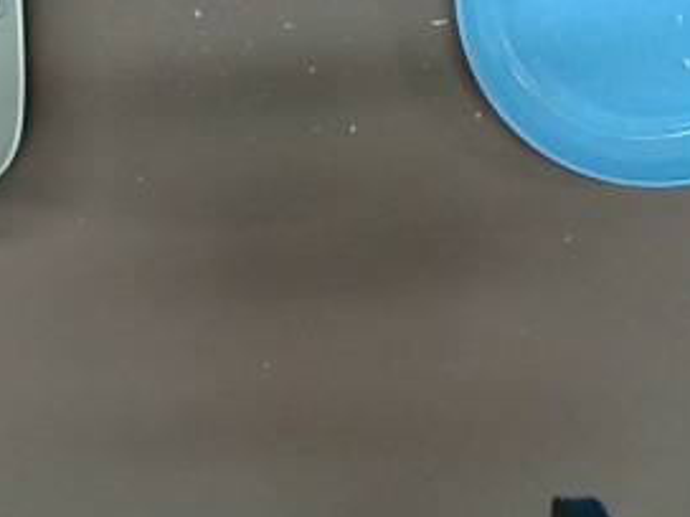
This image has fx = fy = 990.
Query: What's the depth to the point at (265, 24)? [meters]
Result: 0.472
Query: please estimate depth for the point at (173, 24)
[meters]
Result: 0.473
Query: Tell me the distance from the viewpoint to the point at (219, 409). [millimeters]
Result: 557
